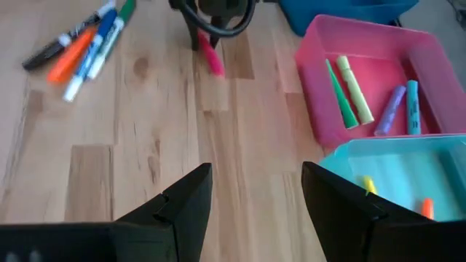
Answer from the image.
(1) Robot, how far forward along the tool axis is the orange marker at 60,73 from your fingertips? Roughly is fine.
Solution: about 17 cm
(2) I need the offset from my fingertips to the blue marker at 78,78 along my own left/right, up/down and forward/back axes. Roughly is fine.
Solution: left 19 cm, up 2 cm, forward 17 cm
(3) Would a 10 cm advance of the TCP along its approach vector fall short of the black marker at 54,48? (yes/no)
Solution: yes
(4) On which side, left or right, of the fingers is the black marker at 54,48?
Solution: left
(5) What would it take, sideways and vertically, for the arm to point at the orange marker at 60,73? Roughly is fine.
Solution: left 21 cm, up 2 cm
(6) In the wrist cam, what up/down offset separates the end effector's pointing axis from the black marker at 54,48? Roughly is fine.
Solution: up 5 cm
